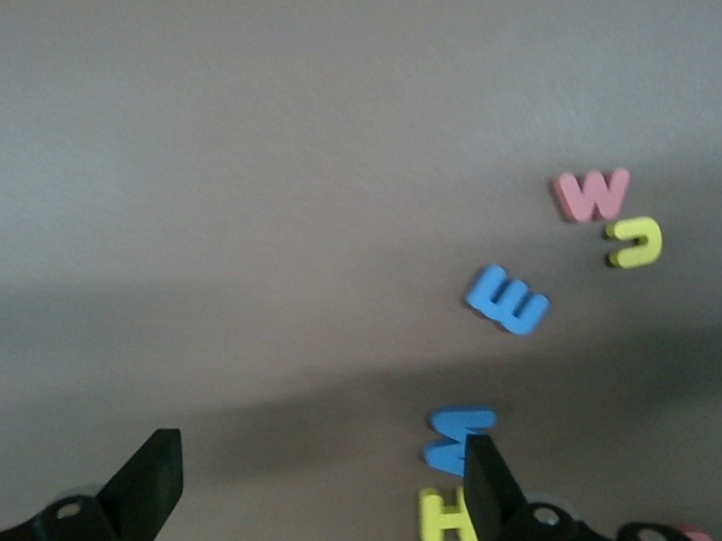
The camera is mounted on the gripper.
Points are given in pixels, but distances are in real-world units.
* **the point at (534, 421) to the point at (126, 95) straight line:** 264 mm
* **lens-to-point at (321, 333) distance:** 245 mm
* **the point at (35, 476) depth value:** 243 mm
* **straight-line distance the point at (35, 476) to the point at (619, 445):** 309 mm
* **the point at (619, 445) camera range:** 264 mm
